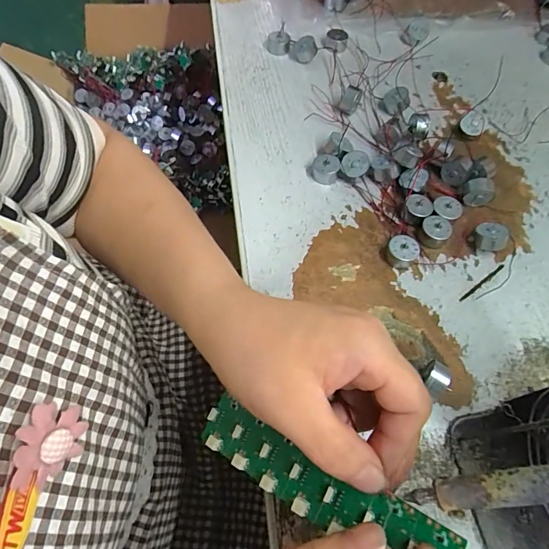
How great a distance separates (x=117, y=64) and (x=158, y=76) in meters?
0.085

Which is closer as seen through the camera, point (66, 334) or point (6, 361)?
point (6, 361)

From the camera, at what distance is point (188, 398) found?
0.387 m

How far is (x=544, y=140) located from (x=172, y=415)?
438mm

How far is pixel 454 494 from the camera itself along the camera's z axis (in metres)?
0.155

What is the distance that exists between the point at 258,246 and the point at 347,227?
7.6cm

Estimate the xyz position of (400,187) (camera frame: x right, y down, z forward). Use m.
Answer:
(0.110, -0.076, 0.342)

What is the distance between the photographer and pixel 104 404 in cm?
21.2

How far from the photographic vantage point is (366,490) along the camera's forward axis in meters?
0.174

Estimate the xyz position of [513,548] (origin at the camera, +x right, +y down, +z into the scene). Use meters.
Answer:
(0.135, 0.154, 0.220)

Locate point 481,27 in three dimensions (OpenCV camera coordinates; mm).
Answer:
(246, -295, 468)

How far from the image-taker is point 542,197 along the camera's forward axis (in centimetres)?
34.8

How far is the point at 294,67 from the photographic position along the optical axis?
1.374ft

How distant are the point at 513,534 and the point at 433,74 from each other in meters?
0.420

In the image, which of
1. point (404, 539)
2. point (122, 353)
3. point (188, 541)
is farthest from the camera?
point (188, 541)

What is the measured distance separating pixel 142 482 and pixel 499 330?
0.959 ft

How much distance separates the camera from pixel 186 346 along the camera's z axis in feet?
1.313

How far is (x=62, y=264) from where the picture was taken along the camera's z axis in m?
0.201

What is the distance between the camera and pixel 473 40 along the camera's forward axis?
45.7cm

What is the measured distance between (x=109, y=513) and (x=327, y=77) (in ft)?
1.359

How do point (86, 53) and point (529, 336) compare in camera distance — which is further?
point (86, 53)

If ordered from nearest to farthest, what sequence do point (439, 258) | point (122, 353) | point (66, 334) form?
point (66, 334), point (122, 353), point (439, 258)

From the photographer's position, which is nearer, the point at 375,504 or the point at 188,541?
the point at 375,504
